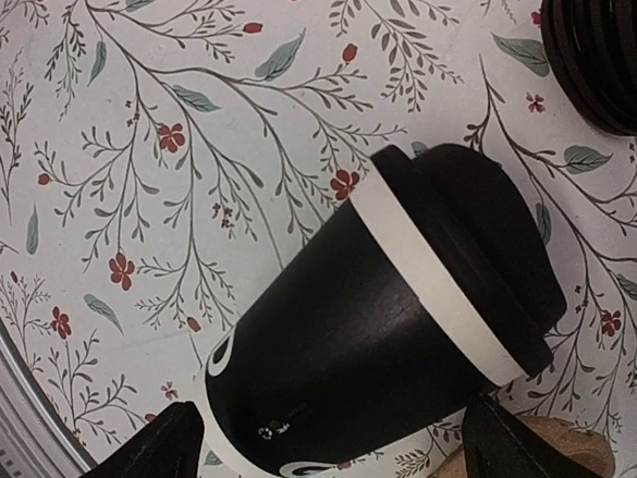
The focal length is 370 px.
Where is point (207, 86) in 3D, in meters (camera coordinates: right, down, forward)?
(-0.054, -0.073, 0.163)

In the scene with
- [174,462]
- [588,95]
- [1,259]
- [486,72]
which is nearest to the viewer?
[174,462]

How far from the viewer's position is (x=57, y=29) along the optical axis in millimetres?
167

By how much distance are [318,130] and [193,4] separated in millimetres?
98

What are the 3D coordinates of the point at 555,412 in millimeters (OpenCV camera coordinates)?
(132, 97, 162)

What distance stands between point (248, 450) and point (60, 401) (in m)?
0.176

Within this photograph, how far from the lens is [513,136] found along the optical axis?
0.153 meters

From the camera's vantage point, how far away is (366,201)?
0.297 ft

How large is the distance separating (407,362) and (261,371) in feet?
0.138

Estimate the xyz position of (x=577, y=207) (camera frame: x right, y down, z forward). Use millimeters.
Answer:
(128, -15, 152)

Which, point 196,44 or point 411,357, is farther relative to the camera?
point 196,44

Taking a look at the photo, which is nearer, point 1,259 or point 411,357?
point 411,357

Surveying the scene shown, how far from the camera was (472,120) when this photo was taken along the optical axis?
154 millimetres

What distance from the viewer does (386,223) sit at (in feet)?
0.282

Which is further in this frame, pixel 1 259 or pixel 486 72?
pixel 1 259

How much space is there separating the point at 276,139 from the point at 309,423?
11.8 cm

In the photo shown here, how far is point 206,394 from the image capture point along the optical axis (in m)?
0.114

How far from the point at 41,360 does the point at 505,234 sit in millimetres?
263

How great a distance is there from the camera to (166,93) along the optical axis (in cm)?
16.5

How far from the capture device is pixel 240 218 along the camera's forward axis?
0.167 m

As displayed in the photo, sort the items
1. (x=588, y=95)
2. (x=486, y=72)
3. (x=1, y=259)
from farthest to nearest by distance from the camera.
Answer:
(x=1, y=259) > (x=486, y=72) > (x=588, y=95)

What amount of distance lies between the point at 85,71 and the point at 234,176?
0.116 meters

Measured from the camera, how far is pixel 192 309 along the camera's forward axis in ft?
0.569
